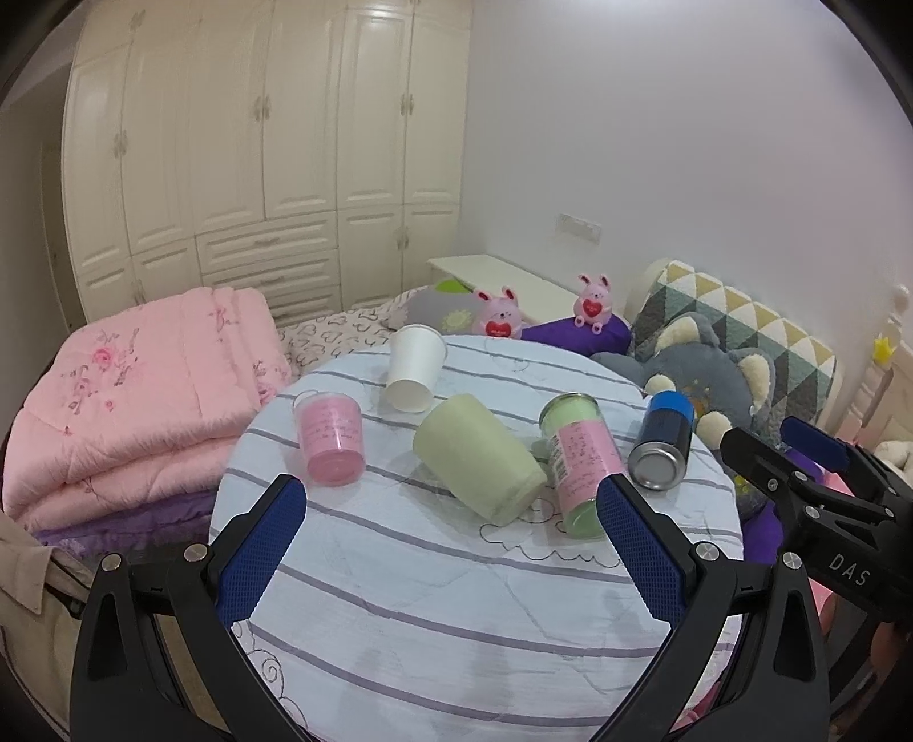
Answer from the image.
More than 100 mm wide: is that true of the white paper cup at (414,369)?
No.
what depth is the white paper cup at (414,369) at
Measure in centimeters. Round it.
Roughly 38 cm.
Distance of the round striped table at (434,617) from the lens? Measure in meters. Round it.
Roughly 0.21 m.
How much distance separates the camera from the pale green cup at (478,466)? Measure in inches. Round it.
Roughly 11 in.
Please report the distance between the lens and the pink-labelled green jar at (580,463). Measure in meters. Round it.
Roughly 0.27 m.
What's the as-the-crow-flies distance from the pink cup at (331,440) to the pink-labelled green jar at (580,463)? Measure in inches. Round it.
Roughly 8 in.
